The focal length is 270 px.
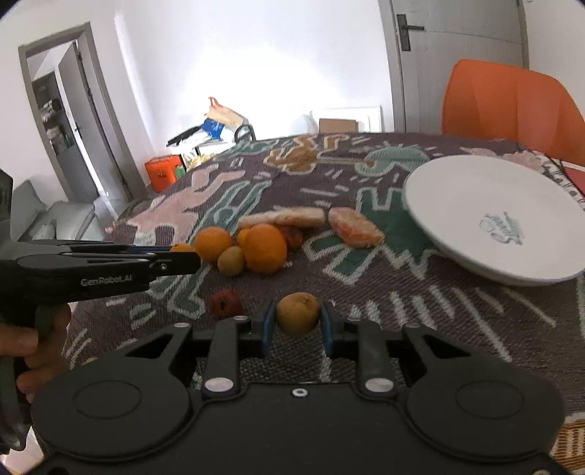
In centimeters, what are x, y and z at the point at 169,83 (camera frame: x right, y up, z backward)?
(-111.7, 135.3, -185.9)

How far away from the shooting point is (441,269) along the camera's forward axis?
202 millimetres

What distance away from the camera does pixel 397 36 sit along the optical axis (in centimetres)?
115.0

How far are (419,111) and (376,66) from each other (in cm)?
37.4

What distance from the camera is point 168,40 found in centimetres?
157.6

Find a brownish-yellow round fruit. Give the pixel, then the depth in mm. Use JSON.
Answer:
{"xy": [298, 313], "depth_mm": 121}

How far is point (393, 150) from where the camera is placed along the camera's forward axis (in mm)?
391

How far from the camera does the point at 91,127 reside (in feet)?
6.83

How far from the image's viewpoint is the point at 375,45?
1.24 m

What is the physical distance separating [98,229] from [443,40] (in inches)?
89.81

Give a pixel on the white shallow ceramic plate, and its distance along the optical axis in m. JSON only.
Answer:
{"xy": [457, 205], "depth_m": 0.251}

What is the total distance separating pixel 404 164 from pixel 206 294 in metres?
0.31

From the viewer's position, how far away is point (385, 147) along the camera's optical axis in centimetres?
42.0

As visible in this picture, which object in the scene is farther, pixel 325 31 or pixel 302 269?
pixel 325 31

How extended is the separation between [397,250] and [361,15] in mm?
1623

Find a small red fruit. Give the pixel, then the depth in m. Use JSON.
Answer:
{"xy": [225, 302], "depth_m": 0.199}

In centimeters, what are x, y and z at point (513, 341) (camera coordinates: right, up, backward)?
(14.7, -6.9, -13.5)

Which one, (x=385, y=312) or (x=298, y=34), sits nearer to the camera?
(x=385, y=312)

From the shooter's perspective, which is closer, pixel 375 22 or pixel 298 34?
pixel 375 22

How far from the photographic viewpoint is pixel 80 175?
8.968 feet
